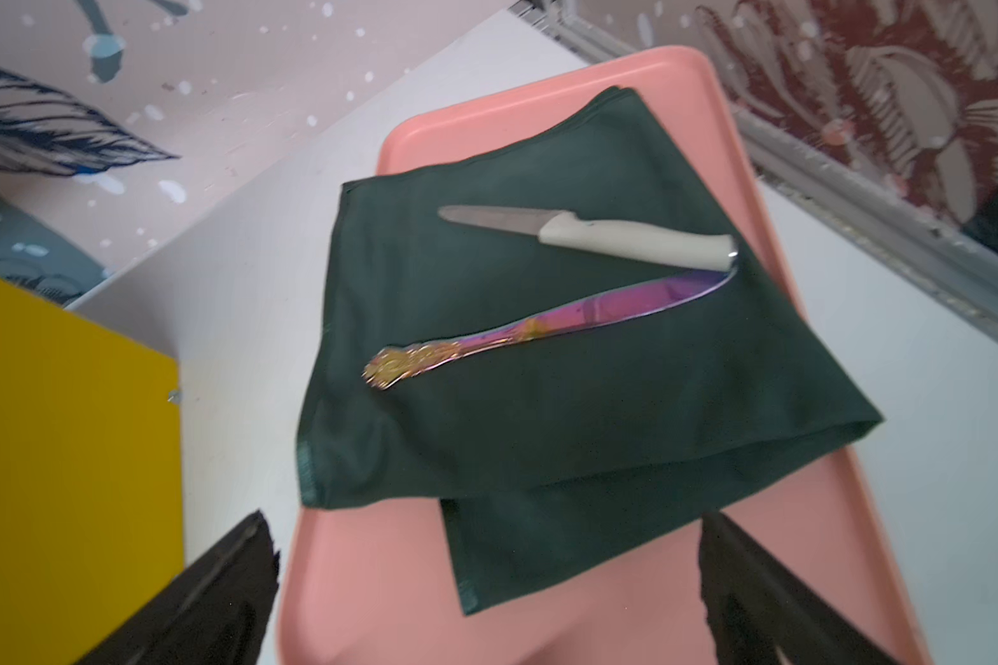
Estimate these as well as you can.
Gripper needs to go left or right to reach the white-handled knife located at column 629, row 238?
right

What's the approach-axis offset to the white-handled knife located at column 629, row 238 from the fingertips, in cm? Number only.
17.4

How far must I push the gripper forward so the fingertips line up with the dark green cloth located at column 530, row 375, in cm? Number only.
13.1

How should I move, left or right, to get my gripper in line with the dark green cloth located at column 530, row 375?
right

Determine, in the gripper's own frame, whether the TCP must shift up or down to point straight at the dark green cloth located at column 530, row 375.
down

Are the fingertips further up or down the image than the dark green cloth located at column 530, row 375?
down

